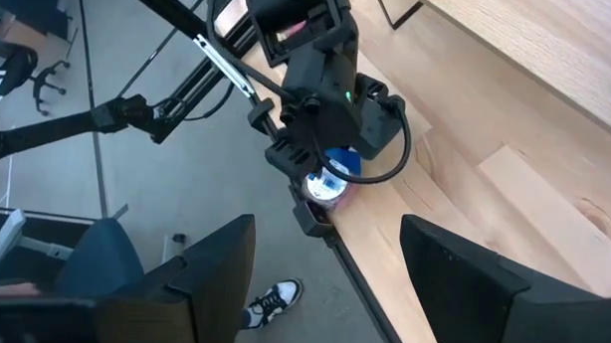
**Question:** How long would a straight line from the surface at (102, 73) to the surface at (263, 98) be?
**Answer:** Estimated: 326.7 centimeters.

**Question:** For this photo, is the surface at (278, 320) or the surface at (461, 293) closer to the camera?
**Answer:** The surface at (461, 293) is the nearer one.

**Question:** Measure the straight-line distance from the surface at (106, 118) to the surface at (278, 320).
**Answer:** Roughly 108.7 centimeters.

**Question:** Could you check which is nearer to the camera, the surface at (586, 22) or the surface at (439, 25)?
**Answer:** Looks like the surface at (586, 22).

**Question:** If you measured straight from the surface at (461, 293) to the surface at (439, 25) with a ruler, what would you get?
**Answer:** Around 50.1 centimeters.

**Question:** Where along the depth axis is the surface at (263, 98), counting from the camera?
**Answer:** Close to 63.6 centimeters.

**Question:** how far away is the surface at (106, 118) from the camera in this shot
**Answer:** Around 68.0 centimeters.

